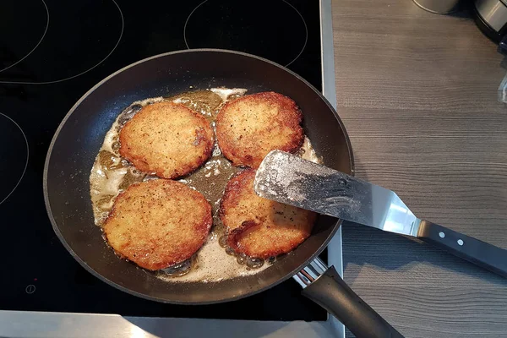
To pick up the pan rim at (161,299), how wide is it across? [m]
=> ~0.277 meters
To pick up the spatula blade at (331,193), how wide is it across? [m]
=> ~0.040 meters
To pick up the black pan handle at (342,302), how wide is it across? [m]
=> ~0.027 meters
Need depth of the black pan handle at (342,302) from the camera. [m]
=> ~0.452 meters
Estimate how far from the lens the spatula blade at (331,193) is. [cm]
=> ~48.6 centimeters
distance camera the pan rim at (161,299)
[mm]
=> ~459 millimeters
